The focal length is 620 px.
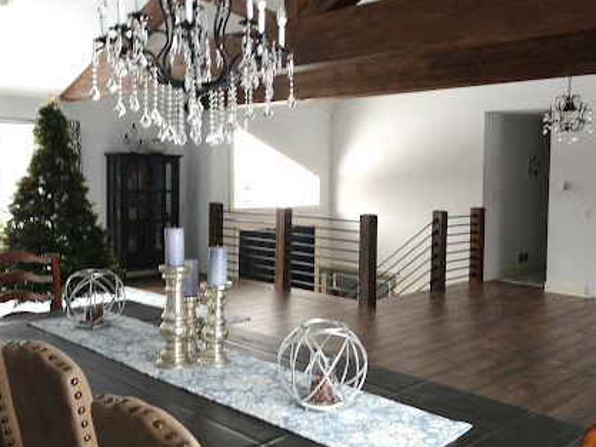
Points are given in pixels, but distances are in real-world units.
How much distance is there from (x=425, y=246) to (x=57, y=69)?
17.4 feet

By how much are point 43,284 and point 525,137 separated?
21.6ft

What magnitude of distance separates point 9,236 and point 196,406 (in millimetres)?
4860

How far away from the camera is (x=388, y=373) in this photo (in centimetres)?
225

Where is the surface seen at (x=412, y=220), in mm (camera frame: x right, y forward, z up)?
(1680, 9044, 45)

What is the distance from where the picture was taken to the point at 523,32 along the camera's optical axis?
10.8ft

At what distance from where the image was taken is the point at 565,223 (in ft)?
24.3

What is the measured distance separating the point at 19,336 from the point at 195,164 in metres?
6.26

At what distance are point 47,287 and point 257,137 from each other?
13.4 feet

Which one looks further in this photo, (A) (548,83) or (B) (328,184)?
(B) (328,184)

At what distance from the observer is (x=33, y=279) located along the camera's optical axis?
3.33 meters

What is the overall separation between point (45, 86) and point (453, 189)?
5.34 meters

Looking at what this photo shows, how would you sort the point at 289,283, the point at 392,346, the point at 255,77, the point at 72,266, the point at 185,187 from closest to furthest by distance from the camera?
the point at 255,77, the point at 392,346, the point at 72,266, the point at 289,283, the point at 185,187

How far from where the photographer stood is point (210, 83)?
2927 mm

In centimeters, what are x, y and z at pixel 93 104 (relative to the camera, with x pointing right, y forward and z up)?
(-252, 777, 147)

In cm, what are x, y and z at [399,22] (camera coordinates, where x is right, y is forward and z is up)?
(64, 382, 126)

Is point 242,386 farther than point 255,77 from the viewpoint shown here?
No

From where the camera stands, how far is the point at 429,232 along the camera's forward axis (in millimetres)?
8799

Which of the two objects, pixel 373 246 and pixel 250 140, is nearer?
pixel 373 246

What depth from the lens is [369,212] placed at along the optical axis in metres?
9.56

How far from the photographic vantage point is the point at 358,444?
5.28 feet

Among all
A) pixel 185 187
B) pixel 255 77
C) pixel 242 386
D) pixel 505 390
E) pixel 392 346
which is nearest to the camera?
pixel 242 386

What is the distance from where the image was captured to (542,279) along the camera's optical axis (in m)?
8.43
